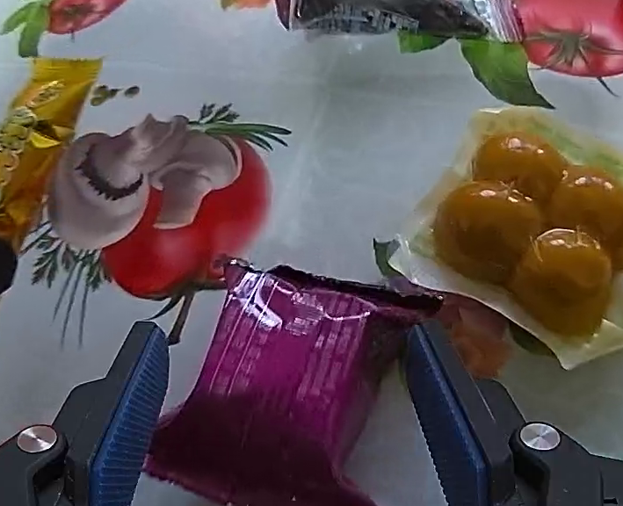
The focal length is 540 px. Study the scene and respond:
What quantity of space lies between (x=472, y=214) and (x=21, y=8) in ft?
0.975

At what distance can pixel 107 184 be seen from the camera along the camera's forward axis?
19.4 cm

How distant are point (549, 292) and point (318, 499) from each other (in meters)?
0.073

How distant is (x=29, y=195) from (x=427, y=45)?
0.475ft

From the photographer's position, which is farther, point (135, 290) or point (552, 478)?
point (135, 290)

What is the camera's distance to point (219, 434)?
0.117 m

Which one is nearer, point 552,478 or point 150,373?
point 552,478

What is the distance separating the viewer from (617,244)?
12.3 centimetres

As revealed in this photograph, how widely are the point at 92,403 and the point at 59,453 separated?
1.6 cm

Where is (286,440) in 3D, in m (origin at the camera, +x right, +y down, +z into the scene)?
(-0.005, 0.041, 0.114)

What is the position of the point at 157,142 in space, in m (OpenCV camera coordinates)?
(-0.058, -0.041, 0.196)

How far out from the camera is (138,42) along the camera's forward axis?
225 millimetres

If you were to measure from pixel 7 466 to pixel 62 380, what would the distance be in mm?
104

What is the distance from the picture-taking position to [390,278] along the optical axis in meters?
0.153

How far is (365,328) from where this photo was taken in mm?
122

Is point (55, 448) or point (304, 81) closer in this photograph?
point (55, 448)

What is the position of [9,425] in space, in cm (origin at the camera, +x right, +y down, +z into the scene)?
(-10.5, 6.4, 16.4)

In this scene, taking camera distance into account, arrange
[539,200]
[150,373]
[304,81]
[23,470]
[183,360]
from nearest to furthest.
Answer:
[23,470] → [150,373] → [539,200] → [183,360] → [304,81]

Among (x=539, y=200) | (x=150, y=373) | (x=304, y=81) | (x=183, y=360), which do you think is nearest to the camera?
(x=150, y=373)

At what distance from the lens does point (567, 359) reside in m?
0.118

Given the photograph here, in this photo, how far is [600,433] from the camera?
12.1cm

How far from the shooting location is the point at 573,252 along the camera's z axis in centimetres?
12.1

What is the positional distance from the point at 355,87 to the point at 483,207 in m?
0.074
